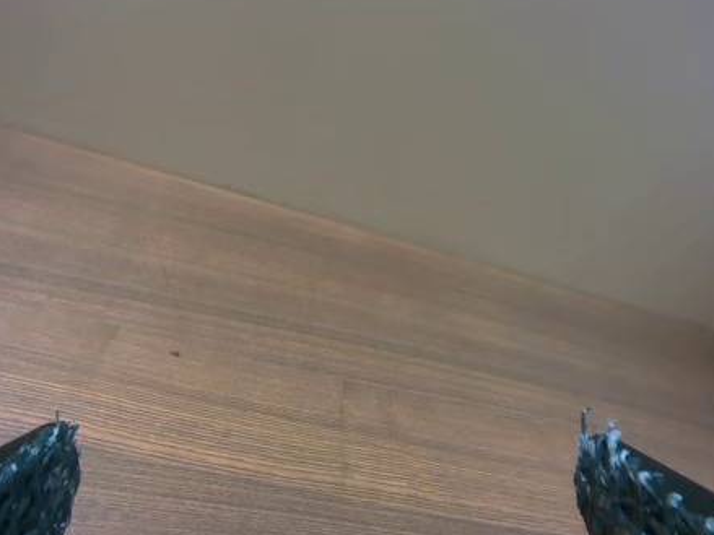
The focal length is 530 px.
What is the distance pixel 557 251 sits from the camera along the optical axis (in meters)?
0.688

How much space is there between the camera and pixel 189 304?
0.404 meters

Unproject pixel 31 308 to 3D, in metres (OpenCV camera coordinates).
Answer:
(-0.217, 0.027, 0.341)

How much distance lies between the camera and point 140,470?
0.271m

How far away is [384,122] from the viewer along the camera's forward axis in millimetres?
588

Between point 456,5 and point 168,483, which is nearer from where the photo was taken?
point 168,483

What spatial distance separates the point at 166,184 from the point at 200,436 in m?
0.340

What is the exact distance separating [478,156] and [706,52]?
26.0 centimetres

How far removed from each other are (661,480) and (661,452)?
1.502 feet

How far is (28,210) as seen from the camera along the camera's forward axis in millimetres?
433

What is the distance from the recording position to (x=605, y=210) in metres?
0.665

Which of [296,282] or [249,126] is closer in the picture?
[296,282]

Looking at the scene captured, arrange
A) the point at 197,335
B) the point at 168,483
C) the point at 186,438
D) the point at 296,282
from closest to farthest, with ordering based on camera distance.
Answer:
the point at 168,483 → the point at 186,438 → the point at 197,335 → the point at 296,282

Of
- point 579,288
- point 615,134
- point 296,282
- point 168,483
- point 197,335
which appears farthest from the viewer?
point 579,288

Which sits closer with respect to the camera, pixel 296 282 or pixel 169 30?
pixel 296 282

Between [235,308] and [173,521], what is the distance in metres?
0.190

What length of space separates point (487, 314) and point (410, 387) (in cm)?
18.7

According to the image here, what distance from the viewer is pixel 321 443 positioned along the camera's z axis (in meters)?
0.332

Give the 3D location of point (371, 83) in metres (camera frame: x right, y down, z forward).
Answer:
(0.015, -0.197, 0.566)

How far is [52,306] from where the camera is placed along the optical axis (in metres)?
0.349

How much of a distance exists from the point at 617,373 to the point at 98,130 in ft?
2.002

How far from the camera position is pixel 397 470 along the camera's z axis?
1.099ft

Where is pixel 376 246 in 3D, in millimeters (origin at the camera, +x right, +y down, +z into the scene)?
(22, -24, 616)
